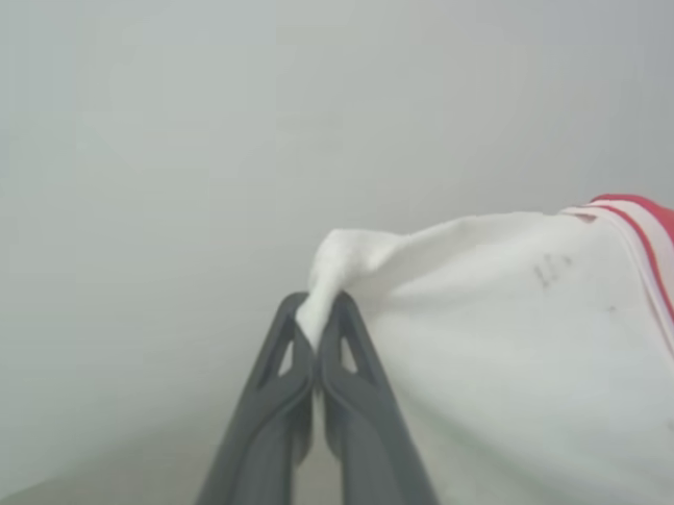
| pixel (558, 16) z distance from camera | 56 cm |
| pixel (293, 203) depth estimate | 60 cm |
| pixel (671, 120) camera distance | 62 cm |
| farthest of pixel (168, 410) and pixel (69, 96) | pixel (168, 410) |
